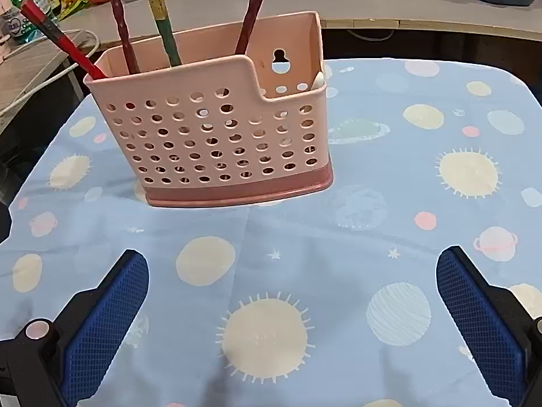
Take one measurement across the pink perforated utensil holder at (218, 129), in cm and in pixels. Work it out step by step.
Real span: about 15.9 cm
Opposite edges: (199, 28), (225, 205)
Span in pixels = sqrt((225 - 199)^2 + (205 - 28)^2) = 179 px
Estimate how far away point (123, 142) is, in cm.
28.1
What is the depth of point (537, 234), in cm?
25.8
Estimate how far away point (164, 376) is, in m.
0.212
